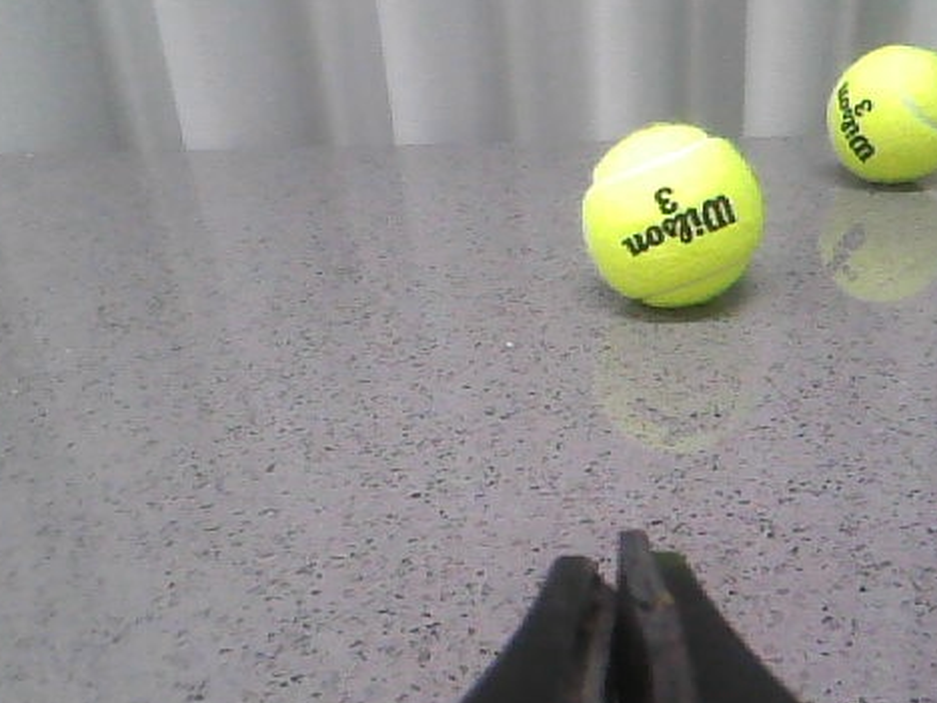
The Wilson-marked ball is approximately 6.7 cm in width.
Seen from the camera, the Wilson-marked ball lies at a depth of 34.2 cm.
